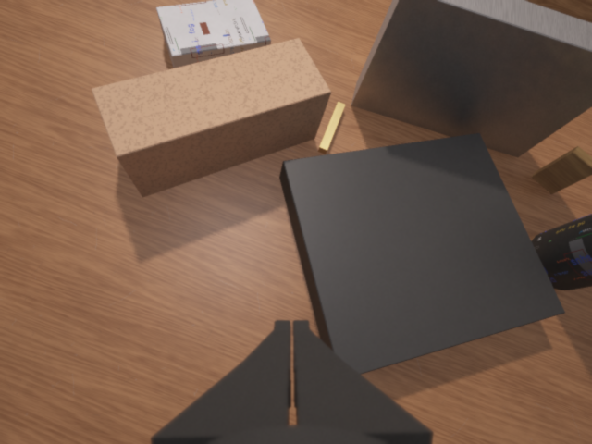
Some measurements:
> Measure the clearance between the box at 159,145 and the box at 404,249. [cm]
approximately 3 centimetres
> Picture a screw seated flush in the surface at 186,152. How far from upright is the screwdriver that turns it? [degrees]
approximately 90°
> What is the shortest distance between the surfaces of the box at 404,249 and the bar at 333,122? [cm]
approximately 2 centimetres
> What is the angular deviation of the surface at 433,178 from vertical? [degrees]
approximately 90°
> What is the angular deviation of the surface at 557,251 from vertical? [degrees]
approximately 0°
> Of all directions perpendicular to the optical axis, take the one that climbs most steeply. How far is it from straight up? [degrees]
approximately 68°
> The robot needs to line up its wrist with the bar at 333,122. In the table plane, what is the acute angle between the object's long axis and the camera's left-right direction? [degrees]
approximately 70°
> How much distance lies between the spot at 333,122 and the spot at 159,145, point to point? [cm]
approximately 20 centimetres
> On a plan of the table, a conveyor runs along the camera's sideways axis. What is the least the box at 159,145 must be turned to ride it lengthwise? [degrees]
approximately 26°
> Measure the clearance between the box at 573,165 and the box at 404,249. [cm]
approximately 8 centimetres
